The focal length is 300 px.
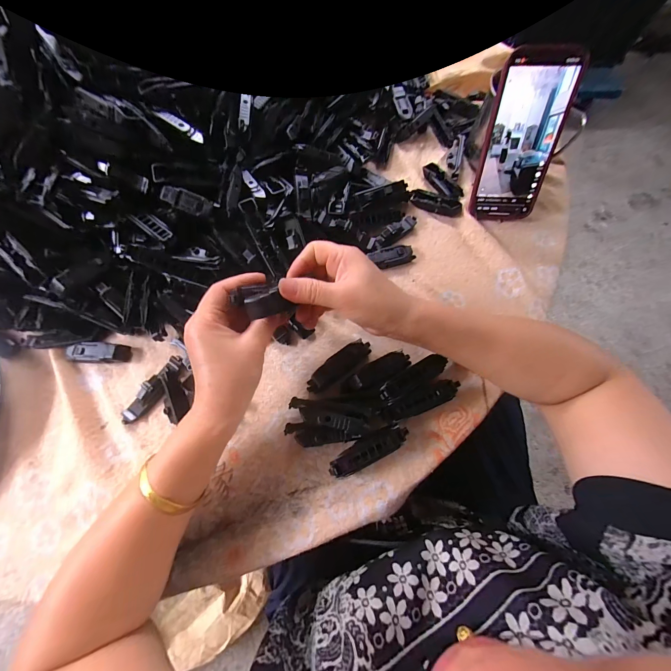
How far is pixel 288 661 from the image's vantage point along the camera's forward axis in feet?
0.778

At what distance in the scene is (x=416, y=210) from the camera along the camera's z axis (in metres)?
0.384

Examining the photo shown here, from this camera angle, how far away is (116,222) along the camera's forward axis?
0.319m

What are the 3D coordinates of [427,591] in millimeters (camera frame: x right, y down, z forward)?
(74, 207, 240)

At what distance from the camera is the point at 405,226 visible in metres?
0.372

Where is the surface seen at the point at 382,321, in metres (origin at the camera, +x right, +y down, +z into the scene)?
(0.039, -0.012, 0.244)

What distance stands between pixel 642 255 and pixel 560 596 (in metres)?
1.112

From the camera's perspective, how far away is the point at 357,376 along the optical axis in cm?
30.1

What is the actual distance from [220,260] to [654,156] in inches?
51.98

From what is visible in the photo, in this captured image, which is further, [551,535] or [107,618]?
[551,535]

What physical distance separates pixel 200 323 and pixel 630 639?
0.327 meters

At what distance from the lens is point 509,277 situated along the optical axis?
0.346m

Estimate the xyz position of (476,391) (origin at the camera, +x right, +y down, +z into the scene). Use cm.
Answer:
(15.1, 6.0, 31.7)

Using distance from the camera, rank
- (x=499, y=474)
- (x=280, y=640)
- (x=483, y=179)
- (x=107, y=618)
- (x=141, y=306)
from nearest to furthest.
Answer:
1. (x=107, y=618)
2. (x=280, y=640)
3. (x=141, y=306)
4. (x=483, y=179)
5. (x=499, y=474)

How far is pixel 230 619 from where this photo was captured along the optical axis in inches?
29.01

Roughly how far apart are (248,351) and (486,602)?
0.848 feet

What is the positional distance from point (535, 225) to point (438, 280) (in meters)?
0.143

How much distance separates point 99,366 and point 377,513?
0.333m

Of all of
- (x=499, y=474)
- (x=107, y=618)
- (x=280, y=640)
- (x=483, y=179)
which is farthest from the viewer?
(x=499, y=474)

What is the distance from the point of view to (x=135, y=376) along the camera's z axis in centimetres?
32.4

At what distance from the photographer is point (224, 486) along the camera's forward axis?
0.289m

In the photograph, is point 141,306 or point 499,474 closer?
point 141,306

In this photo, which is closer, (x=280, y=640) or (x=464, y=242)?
(x=280, y=640)
